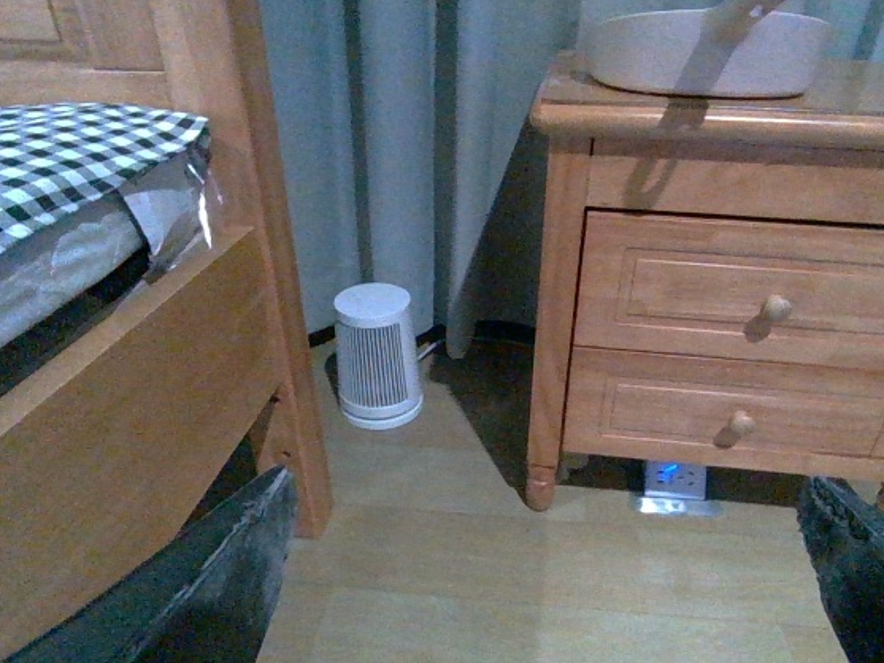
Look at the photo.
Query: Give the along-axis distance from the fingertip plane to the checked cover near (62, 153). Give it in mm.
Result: 314 mm
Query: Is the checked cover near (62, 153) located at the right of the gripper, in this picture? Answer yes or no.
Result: no
